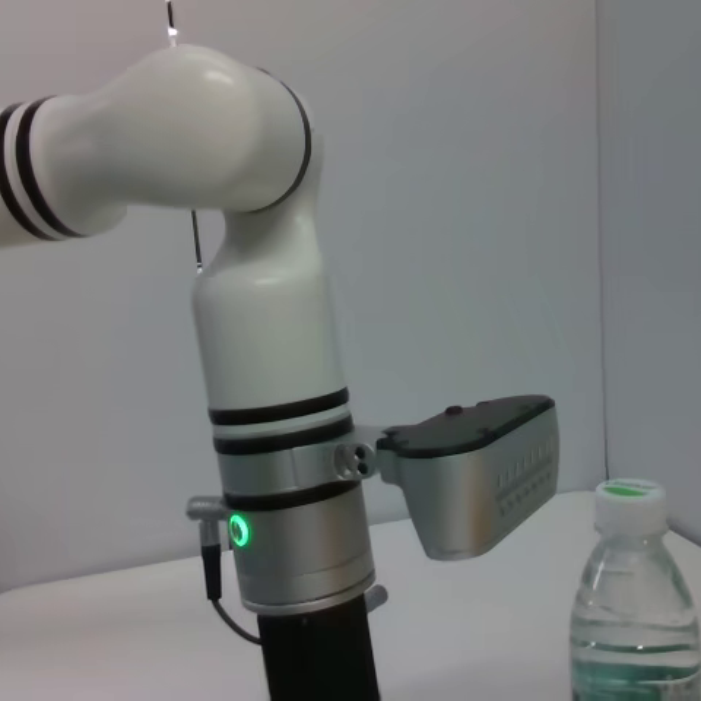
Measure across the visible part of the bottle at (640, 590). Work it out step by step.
Actual size ≈ 4.9 cm
Endpoints: (579, 590), (688, 590)
Size in pixels = 688 − 579 = 109 px
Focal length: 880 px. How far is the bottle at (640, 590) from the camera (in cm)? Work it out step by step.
Distance = focal length × actual size ÷ size in pixels = 880 × 4.9 ÷ 109 = 39.6 cm
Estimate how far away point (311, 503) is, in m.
0.356
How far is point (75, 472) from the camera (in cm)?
79.0
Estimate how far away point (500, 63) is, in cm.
84.5
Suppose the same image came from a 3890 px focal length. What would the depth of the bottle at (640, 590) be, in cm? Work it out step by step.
Distance = focal length × actual size ÷ size in pixels = 3890 × 4.9 ÷ 109 = 174.9 cm
